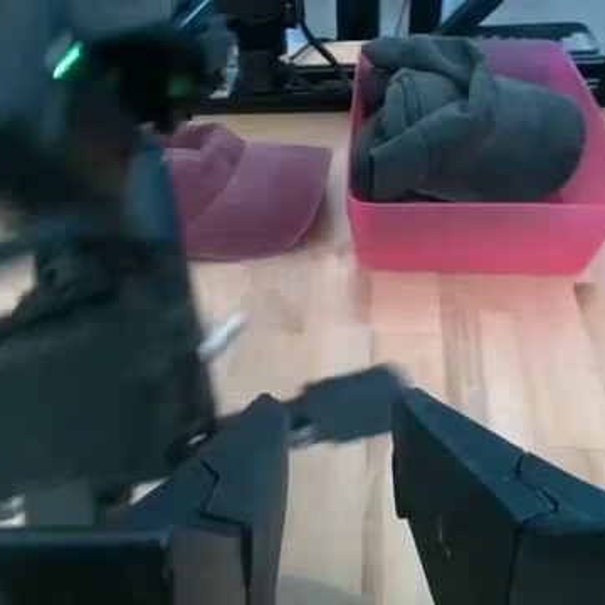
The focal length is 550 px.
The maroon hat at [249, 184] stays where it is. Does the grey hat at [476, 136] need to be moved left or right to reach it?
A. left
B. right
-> A
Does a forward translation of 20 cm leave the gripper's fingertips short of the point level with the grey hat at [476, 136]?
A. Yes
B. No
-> A
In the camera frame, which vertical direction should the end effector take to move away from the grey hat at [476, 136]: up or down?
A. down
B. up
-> A
